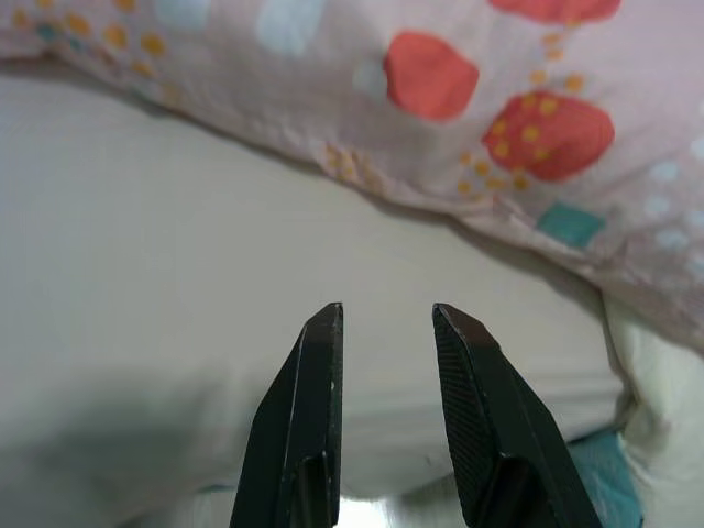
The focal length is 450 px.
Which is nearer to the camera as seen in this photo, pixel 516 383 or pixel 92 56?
pixel 516 383

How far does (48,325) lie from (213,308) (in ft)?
0.34

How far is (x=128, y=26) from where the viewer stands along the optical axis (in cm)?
29.5

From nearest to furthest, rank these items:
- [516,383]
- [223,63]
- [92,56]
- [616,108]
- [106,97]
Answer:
[516,383]
[616,108]
[223,63]
[92,56]
[106,97]

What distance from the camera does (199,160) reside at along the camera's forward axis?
347mm

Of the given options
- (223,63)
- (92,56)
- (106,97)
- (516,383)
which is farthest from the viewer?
(106,97)

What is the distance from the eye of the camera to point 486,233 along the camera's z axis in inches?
13.15

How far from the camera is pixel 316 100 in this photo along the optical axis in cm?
29.7

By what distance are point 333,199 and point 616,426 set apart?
0.961ft

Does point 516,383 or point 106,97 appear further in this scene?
point 106,97

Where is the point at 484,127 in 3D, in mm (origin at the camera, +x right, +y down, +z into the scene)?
(85, -83, 278)

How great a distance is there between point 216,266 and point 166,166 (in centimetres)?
9.4

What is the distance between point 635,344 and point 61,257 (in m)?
0.42

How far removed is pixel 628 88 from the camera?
26.3cm

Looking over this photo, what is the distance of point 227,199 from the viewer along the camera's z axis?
1.106 feet

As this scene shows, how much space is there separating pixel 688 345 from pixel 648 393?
0.146 ft

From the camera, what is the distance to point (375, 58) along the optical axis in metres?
0.27

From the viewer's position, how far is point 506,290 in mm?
343

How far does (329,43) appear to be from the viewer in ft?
0.89

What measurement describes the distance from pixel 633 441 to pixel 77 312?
0.41 m

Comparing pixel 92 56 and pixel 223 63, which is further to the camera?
pixel 92 56

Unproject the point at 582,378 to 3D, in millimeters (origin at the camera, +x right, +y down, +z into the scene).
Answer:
(180, 92, 339)

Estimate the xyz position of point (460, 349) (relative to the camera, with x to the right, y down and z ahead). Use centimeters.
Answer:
(2.2, 1.8, 8.9)
